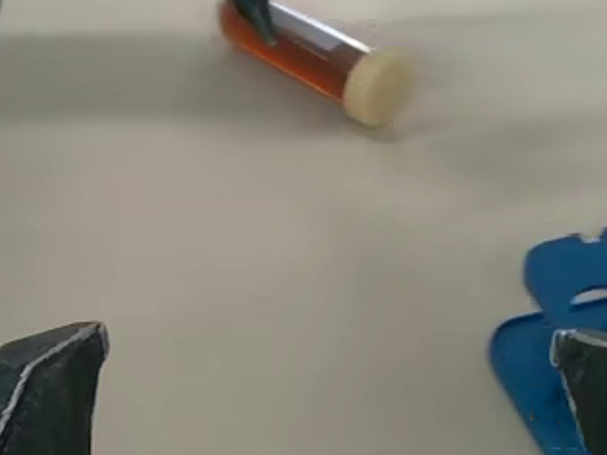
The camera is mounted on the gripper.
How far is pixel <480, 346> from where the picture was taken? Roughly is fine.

Approximately 25 cm.

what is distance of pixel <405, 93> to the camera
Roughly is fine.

Approximately 34 cm.

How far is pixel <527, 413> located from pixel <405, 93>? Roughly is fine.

Approximately 16 cm.

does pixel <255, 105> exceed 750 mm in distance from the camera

Nope.

